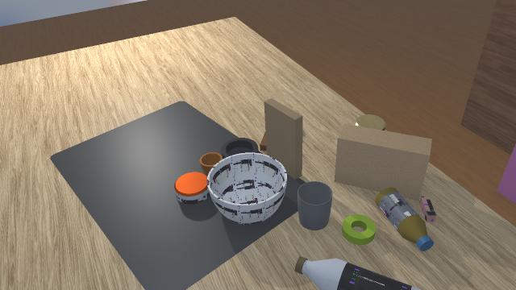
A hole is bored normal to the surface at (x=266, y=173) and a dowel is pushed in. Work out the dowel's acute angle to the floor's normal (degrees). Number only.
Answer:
73
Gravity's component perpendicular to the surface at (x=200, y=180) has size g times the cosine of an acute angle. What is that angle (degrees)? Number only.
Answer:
0
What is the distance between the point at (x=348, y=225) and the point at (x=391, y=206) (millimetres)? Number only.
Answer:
98
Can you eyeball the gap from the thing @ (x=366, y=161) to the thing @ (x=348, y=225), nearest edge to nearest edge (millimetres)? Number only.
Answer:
105
